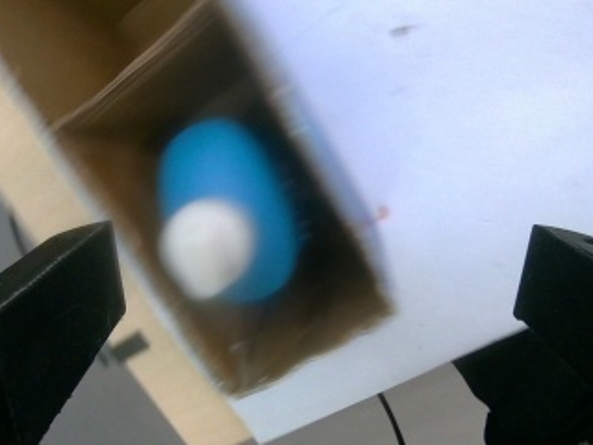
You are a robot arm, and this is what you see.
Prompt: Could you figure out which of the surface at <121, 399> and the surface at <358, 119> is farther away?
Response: surface at <121, 399>

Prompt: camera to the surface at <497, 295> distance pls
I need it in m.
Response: 0.334

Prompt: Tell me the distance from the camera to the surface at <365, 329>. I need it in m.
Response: 0.182

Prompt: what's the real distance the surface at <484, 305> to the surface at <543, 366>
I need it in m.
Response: 0.184

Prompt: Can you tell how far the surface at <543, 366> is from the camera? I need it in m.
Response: 0.449

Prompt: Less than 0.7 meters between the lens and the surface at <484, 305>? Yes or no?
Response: Yes.

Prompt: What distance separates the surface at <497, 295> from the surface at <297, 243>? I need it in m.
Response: 0.228

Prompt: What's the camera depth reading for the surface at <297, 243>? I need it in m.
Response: 0.182

